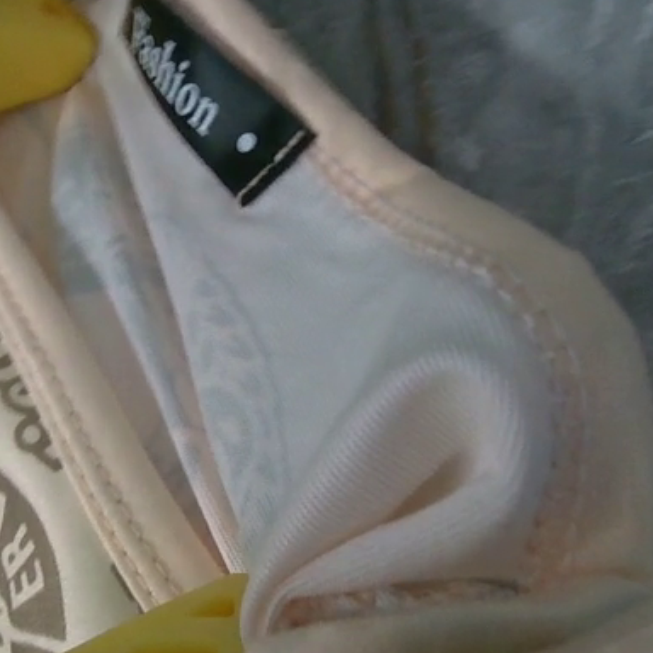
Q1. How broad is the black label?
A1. 14 millimeters or so.

